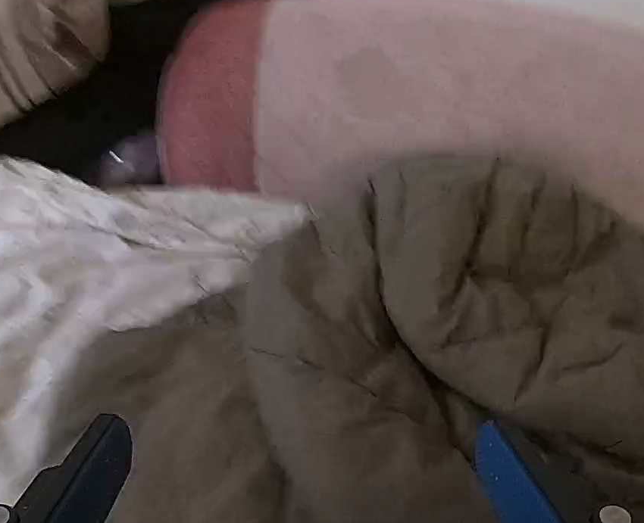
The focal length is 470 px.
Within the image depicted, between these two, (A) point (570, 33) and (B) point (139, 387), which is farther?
(A) point (570, 33)

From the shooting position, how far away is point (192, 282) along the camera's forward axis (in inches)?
13.82

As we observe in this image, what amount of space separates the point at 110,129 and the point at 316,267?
0.346 m

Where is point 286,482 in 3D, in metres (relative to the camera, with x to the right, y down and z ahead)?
(-0.012, 0.079, 0.154)

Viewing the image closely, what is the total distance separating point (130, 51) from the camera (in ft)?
1.411

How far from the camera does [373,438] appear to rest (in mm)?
150

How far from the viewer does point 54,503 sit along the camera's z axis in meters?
0.067

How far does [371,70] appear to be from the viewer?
365mm

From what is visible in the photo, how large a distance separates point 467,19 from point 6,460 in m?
0.516

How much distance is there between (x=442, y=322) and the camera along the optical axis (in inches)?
7.12

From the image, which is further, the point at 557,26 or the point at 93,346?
the point at 557,26

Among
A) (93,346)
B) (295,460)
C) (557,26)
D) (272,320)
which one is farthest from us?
(557,26)

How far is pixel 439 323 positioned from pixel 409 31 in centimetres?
30.5

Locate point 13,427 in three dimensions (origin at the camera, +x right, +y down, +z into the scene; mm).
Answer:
(-197, 103, 237)

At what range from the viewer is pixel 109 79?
0.425 metres

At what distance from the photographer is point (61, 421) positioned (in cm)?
18.6

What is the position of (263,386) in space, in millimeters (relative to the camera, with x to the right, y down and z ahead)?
(-23, 49, 177)

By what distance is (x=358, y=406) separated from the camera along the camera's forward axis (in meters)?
0.160

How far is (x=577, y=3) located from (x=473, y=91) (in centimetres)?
38.2

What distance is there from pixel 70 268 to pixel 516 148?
38.0 centimetres

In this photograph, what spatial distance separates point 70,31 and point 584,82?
46.9 cm

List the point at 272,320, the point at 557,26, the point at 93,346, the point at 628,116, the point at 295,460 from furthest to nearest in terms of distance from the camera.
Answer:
the point at 557,26 → the point at 628,116 → the point at 93,346 → the point at 272,320 → the point at 295,460

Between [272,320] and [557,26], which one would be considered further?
[557,26]
